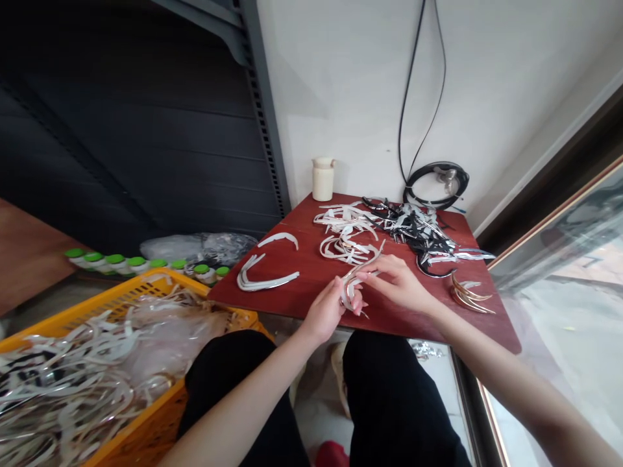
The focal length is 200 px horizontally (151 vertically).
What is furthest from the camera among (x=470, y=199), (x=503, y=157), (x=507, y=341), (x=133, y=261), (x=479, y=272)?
(x=133, y=261)

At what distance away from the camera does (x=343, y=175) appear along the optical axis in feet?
2.31

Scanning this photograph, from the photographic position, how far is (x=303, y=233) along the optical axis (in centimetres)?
57.5

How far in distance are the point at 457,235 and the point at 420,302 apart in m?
0.44

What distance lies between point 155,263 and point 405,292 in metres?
0.93

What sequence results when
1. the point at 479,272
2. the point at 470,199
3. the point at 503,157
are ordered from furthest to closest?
the point at 470,199
the point at 503,157
the point at 479,272

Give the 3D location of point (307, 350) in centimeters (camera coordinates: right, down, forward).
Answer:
(-0.4, 20.4, 27.8)

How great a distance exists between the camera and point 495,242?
611 millimetres

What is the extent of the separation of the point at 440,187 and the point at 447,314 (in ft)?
1.94

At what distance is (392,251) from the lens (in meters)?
0.50

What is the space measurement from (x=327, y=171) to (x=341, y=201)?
0.15 m

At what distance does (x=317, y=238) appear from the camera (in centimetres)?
55.8

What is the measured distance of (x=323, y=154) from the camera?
26.22 inches

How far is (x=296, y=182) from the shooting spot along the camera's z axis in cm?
80.6

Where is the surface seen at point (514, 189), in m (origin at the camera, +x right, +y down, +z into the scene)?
(0.589, -0.175, 0.480)

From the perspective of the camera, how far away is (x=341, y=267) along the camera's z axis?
462 millimetres

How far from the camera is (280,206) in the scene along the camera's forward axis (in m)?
0.84

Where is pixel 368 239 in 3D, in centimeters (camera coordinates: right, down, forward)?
(15.5, 2.2, 54.5)

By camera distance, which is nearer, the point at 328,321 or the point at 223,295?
the point at 328,321

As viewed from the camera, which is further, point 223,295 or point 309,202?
point 309,202

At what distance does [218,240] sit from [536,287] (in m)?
1.80

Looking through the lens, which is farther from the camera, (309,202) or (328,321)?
(309,202)

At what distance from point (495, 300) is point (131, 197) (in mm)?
1493
